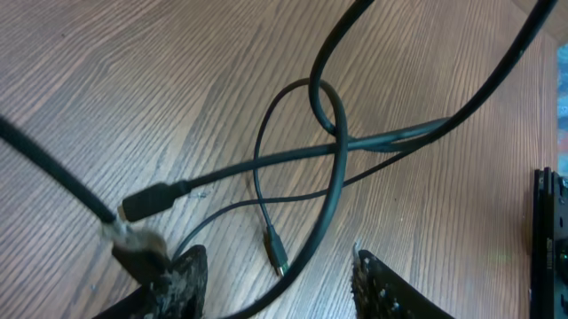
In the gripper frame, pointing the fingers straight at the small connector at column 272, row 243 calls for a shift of 11 mm left and 115 mm down.
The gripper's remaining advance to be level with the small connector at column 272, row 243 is 135 mm.
